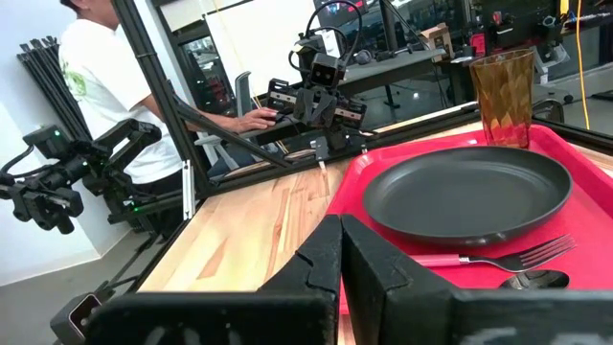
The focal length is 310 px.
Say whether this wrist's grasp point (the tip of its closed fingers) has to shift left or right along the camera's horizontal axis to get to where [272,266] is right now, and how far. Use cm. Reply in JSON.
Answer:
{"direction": "left", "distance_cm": 6.7}

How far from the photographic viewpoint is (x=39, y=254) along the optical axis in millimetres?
2707

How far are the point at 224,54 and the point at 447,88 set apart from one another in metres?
2.251

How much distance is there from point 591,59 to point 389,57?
353.1cm

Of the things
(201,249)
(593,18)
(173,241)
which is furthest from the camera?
(593,18)

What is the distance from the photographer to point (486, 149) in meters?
0.487

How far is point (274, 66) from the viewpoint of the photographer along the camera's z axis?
316.0cm

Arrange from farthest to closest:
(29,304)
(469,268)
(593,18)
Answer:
(29,304) > (593,18) > (469,268)

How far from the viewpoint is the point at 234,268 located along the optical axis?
1.505ft

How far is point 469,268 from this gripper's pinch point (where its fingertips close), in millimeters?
274

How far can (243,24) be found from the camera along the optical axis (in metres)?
3.016

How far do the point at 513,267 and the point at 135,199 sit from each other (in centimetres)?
88.0

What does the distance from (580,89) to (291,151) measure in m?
3.544

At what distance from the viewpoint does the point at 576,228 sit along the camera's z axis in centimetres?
33.3

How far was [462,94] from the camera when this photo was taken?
2.785 metres

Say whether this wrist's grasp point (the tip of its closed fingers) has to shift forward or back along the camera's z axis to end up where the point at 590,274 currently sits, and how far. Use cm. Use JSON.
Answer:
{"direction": "forward", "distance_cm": 16.8}

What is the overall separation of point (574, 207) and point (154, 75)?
2.565ft

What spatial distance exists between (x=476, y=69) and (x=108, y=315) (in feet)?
1.899

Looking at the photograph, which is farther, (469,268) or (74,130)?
(74,130)

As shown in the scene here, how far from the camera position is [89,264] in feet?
8.855

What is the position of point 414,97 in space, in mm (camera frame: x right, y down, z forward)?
(1172, -859, 3586)

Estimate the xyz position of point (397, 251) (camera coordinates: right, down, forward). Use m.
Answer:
(0.021, 0.020, 0.076)

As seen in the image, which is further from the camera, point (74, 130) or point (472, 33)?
point (74, 130)

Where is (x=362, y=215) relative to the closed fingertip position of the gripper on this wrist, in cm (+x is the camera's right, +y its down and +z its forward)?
(6.8, 4.9, 37.8)

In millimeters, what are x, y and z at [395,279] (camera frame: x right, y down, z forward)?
(17, 22, 63)

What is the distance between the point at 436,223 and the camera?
0.395 metres

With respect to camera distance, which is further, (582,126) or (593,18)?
(582,126)
